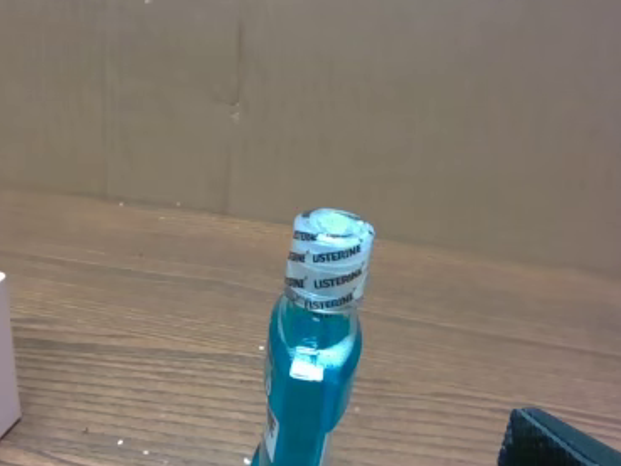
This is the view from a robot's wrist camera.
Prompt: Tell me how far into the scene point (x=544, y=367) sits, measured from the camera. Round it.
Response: roughly 0.46 m

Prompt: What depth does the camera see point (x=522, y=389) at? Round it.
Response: roughly 0.43 m

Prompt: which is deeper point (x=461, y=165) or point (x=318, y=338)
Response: point (x=461, y=165)

